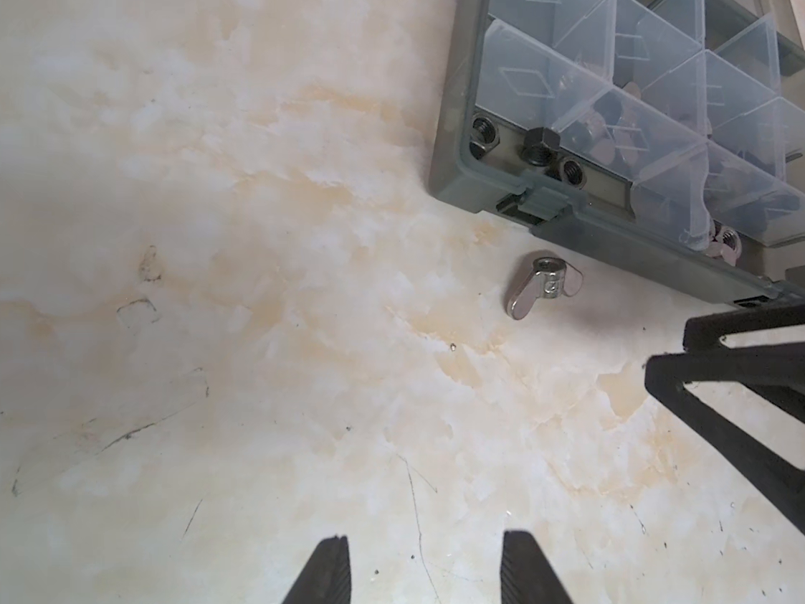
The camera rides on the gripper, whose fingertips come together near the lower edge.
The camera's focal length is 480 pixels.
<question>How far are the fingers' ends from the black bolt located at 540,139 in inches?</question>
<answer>9in</answer>
